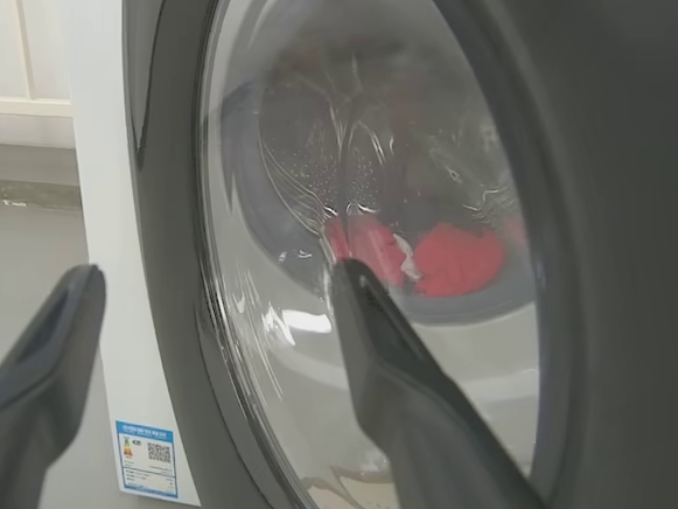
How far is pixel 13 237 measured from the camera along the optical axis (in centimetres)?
127.2

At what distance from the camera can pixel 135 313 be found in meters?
0.538

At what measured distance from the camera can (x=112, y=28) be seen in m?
0.411

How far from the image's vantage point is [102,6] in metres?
0.405

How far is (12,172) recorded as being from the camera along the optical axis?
1.446 metres

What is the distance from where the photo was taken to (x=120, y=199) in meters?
0.479

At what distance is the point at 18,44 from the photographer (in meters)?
1.347

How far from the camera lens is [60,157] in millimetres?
1533

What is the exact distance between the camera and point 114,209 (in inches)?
19.09
